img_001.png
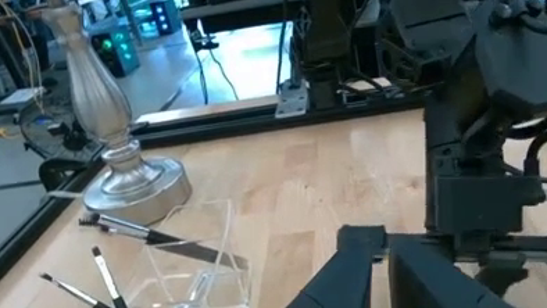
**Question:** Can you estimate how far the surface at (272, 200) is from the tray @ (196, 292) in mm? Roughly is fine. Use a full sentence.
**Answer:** Measured point to point, the tray @ (196, 292) and the surface at (272, 200) are 156 mm apart.

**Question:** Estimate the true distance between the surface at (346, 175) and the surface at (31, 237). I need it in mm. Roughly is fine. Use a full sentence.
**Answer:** Measured point to point, the surface at (346, 175) and the surface at (31, 237) are 393 mm apart.

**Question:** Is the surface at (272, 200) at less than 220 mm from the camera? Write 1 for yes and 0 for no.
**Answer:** 0

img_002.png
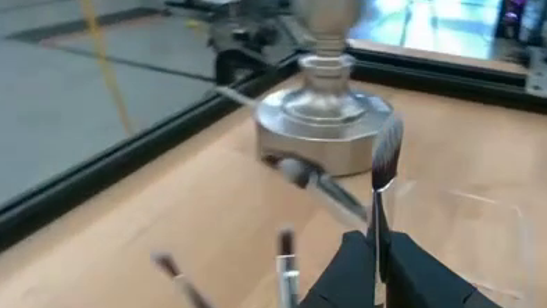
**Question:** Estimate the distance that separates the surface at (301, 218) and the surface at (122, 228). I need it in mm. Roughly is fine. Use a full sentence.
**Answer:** A straight line from the surface at (301, 218) to the surface at (122, 228) would be 122 mm long.

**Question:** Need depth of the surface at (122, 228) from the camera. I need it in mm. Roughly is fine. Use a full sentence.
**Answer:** The z-distance from the camera to the surface at (122, 228) is 319 mm.

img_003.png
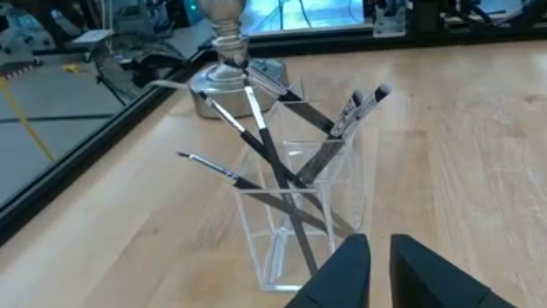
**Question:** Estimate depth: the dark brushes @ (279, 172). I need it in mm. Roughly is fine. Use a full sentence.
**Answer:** The camera sees the dark brushes @ (279, 172) at a depth of 288 mm.

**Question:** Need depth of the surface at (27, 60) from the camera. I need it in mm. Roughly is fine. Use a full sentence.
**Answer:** Relative to the camera, the surface at (27, 60) sits at a depth of 4594 mm.

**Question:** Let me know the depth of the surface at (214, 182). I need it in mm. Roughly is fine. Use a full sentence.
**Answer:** The distance from the camera to the surface at (214, 182) is 427 mm.

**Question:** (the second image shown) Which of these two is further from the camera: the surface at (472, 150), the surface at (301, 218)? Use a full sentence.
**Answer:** Comparing the surface at (301, 218) and the surface at (472, 150), the more distant object is the surface at (472, 150).

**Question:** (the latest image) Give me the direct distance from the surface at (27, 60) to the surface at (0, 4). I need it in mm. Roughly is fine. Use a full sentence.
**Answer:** Going straight from the surface at (27, 60) to the surface at (0, 4) covers 656 mm.

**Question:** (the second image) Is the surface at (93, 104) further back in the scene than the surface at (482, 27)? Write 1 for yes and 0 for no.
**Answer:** 0

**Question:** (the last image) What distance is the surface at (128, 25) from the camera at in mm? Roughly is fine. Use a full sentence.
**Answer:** In camera coordinates, the surface at (128, 25) has a depth of 4470 mm.

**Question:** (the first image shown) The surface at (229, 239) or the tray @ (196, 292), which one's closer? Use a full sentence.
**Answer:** Of the tray @ (196, 292) and the surface at (229, 239), the lower depth value goes to the tray @ (196, 292).

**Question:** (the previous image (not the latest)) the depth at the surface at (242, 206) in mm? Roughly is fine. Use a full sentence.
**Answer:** The surface at (242, 206) lies at roughly 337 mm from the camera.

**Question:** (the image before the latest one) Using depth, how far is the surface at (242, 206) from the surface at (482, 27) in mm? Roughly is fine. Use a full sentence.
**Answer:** The surface at (242, 206) and the surface at (482, 27) are 3826 mm apart.

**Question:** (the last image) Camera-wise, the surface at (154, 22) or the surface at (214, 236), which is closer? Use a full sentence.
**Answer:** The nearer to the camera, of the surface at (154, 22) and the surface at (214, 236), is the surface at (214, 236).

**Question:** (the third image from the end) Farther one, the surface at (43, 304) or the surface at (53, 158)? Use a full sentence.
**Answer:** Looking at the surface at (43, 304) and the surface at (53, 158), the one further back is the surface at (53, 158).

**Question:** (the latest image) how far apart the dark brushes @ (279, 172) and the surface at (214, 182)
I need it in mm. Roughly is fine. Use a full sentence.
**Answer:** The Euclidean distance from the dark brushes @ (279, 172) to the surface at (214, 182) measures 151 mm.

